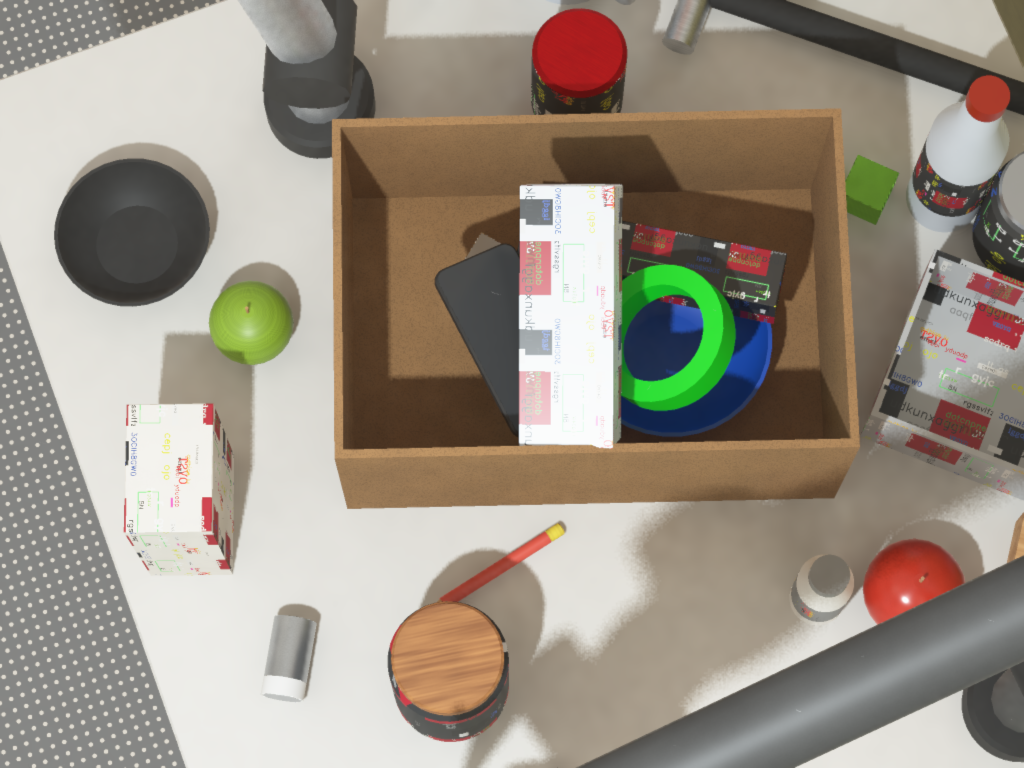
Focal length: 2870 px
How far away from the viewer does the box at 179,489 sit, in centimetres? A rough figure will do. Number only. 207
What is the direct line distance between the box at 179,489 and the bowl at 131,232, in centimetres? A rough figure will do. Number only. 30
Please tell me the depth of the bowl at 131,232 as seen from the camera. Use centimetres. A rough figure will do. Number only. 229
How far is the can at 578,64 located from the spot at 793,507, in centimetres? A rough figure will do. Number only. 38
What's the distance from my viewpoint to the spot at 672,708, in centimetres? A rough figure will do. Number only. 220
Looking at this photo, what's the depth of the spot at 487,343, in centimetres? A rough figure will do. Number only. 217
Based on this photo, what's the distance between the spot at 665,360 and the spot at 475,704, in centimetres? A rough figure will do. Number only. 35
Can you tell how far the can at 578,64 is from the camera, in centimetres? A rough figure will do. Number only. 221
